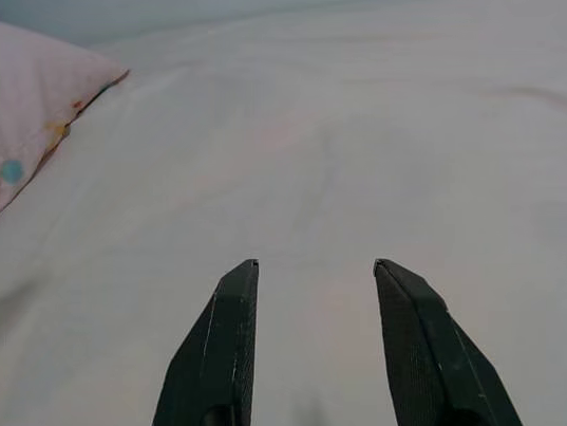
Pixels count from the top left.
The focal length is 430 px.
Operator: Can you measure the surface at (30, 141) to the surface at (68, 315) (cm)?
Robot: approximately 28.9 centimetres
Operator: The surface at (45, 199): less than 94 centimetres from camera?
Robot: yes
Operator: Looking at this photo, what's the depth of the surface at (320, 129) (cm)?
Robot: approximately 44.2 centimetres
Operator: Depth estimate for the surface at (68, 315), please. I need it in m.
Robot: approximately 0.300 metres
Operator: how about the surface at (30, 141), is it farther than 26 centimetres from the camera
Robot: yes
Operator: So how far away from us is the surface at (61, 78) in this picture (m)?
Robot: approximately 0.568 metres
